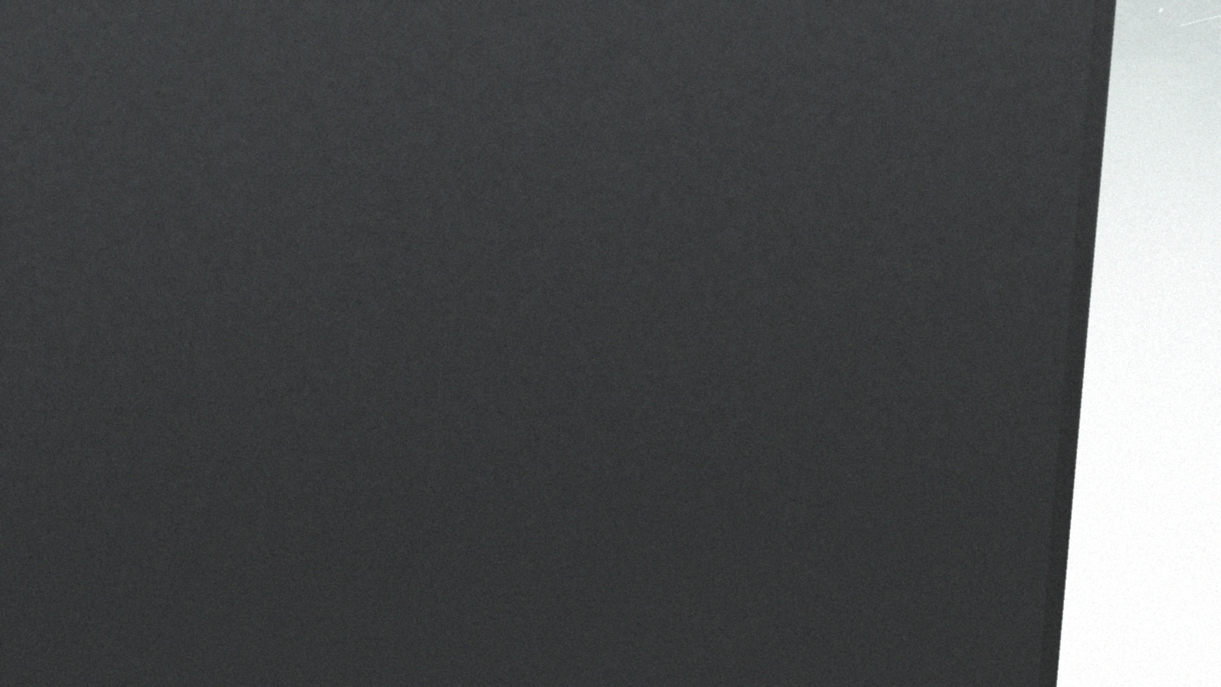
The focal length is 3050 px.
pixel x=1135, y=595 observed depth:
94 centimeters
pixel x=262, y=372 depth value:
36 centimeters
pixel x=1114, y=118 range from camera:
118 centimeters
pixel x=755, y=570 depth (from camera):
38 centimeters
